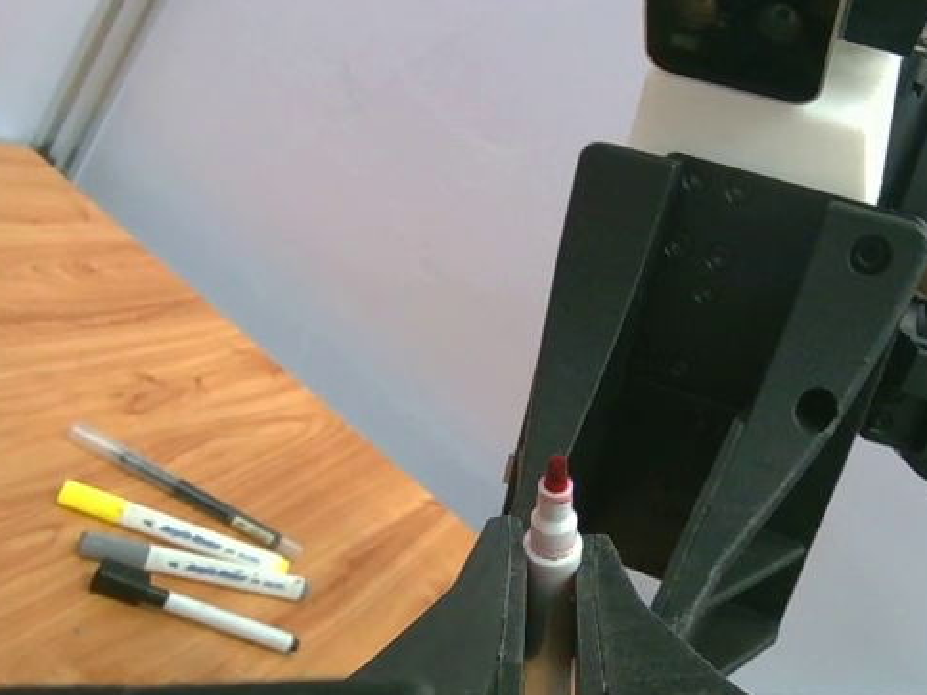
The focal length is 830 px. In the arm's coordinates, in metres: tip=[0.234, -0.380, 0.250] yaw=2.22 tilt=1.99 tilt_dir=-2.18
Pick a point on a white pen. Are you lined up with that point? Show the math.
White pen: at (121, 582)
Where the gripper would land if lowered vertically: below the image
Error right in the image ≈ -0.093 m
Error up in the image ≈ 0.203 m
Image right, in the arm's axes = (cos(yaw), sin(yaw)) = (cos(2.22), sin(2.22)) = (-0.605, 0.797)
Image up, in the arm's axes = (-sin(yaw), cos(yaw)) = (-0.797, -0.605)
Move = error right × image right + error up × image up = -0.093 × (-0.605, 0.797) + 0.203 × (-0.797, -0.605) = (-0.106, -0.197) m
Goal = tip + move = (0.234, -0.380) + (-0.106, -0.197) = (0.128, -0.577) m
Distance to move = √((-0.106)² + (-0.197)²) = 0.224 m
Lined up (within 0.02 m)? 0.224 ≥ 0.02, so no
